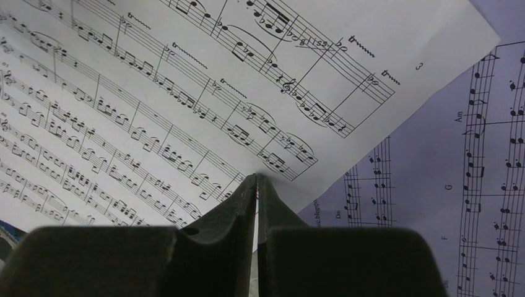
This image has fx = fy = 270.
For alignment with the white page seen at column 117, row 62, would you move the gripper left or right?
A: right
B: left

B

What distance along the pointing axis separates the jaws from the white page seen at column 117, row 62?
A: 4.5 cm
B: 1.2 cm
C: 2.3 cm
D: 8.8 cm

A

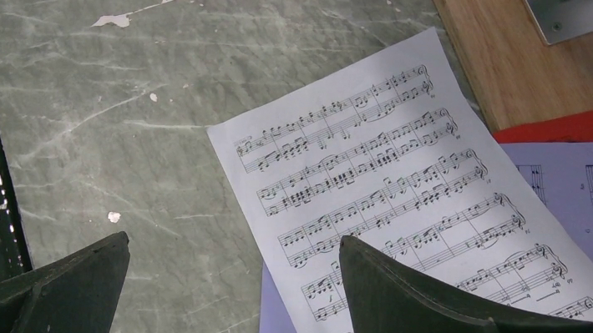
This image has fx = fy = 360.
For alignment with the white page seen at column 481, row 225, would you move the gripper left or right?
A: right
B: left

A

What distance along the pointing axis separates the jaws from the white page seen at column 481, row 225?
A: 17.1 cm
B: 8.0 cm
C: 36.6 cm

B

